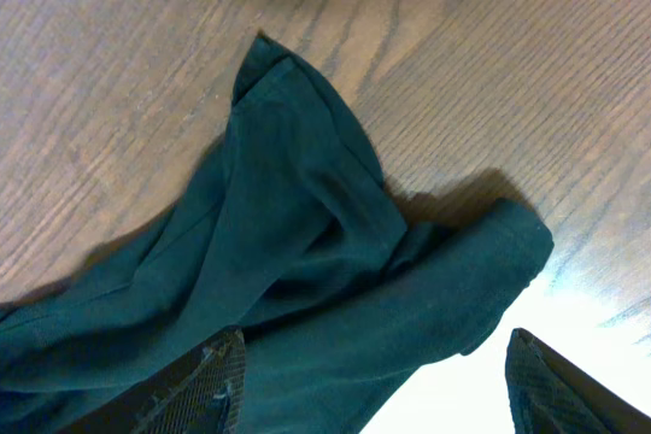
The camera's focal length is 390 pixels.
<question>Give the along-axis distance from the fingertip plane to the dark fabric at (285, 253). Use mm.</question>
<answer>131 mm</answer>
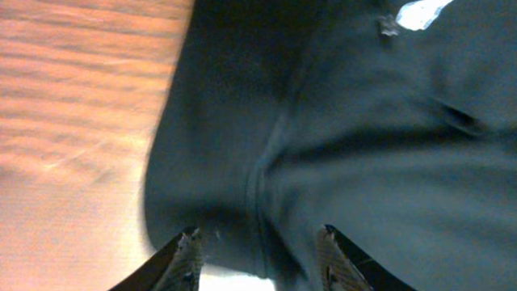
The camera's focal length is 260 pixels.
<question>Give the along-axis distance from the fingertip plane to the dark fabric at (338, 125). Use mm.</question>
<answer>85 mm</answer>
